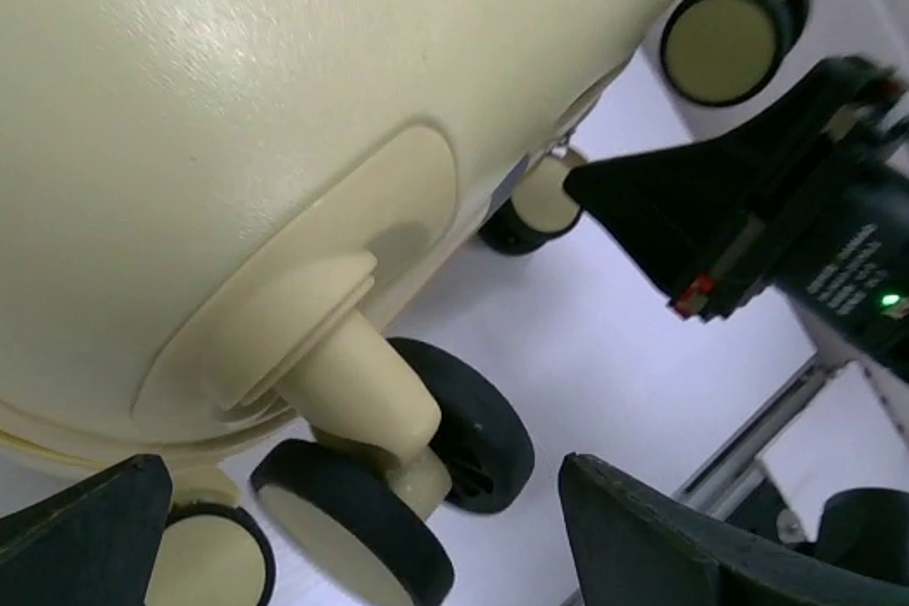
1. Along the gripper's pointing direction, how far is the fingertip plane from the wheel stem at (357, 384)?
Looks like 1.1 cm.
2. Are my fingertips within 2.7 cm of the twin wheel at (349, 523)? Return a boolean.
True
